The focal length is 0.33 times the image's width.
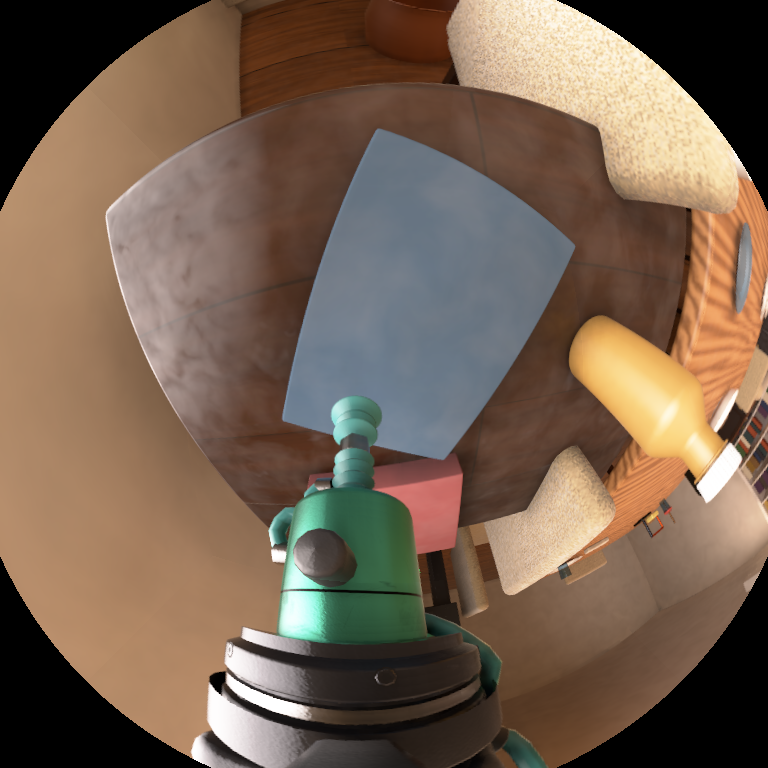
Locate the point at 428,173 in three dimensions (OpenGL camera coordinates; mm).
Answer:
(23, 108, -97)

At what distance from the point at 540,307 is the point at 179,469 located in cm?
56.5

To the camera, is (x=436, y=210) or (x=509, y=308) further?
(x=509, y=308)

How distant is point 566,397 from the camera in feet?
0.73

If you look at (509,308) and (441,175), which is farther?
(509,308)

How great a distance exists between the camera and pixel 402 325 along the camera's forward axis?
0.472 feet

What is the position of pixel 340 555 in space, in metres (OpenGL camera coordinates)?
(-0.008, -0.033, -0.041)

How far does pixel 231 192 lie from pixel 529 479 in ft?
1.46

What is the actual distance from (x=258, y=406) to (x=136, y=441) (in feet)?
0.96

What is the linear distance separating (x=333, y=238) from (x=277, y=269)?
0.06 meters

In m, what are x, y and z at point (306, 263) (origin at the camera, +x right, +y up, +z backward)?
(-0.050, 0.078, -0.147)

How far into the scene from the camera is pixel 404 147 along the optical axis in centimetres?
8.8

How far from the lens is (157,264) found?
0.13m

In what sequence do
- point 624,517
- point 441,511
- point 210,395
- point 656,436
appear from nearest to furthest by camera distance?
point 656,436, point 210,395, point 441,511, point 624,517

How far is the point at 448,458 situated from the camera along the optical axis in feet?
0.80

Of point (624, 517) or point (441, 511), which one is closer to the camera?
point (441, 511)

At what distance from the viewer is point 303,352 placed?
14.9cm

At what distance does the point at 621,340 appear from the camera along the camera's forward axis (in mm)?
134

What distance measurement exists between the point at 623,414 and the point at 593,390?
4.2 centimetres

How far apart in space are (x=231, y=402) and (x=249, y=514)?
509mm

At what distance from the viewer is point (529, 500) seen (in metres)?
0.34

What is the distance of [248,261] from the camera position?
141 millimetres

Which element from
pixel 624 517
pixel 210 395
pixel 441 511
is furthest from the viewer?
pixel 624 517
